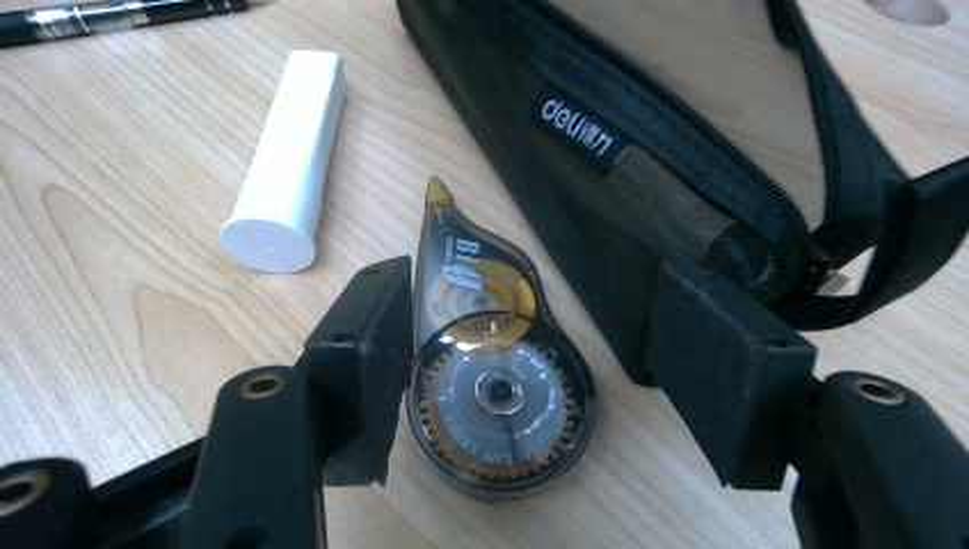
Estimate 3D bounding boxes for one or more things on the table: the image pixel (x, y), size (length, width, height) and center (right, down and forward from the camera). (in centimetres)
- white eraser stick: [275, 216]; [8.8, 2.5, 2.4]; [-6.4, -4.2, 17.1] cm

